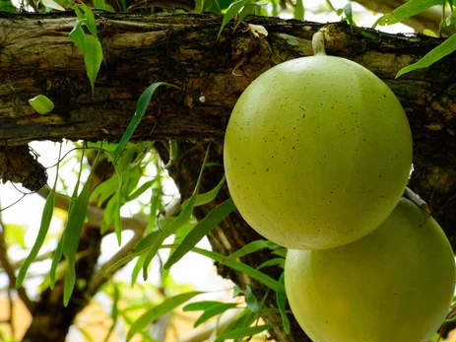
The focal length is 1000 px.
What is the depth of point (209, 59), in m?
0.947
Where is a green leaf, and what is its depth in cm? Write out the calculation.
Pixel: (74, 238)
Edges: (64, 305), (89, 177)
Apparent span = √((89 − 64)² + (305 − 177)²) = 130 px
Physical span ≈ 12.8 cm
Depth = focal length × physical span ÷ apparent span = 1000 × 12.8 ÷ 130 = 98.5 cm
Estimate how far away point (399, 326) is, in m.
0.976
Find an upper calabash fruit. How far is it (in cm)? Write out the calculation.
Pixel: (316, 153)
Edges: (281, 243), (352, 62)
Apparent span = √((352 − 281)² + (243 − 62)²) = 194 px
Physical span ≈ 16.4 cm
Depth = focal length × physical span ÷ apparent span = 1000 × 16.4 ÷ 194 = 84.5 cm
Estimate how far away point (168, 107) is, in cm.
96.2
